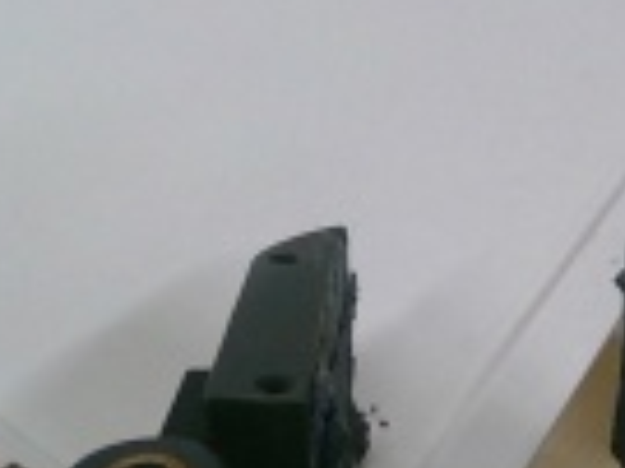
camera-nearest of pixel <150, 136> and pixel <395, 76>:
pixel <150, 136>
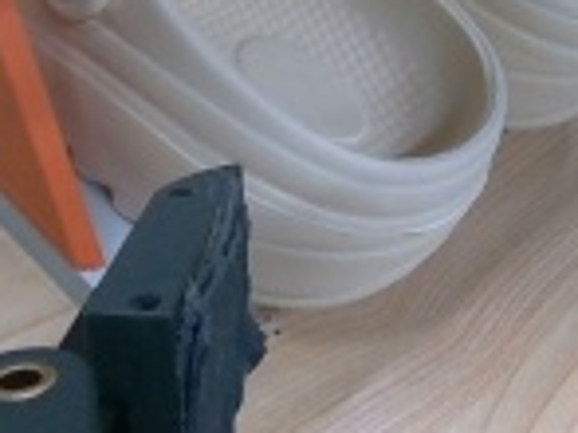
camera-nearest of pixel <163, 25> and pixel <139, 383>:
pixel <139, 383>
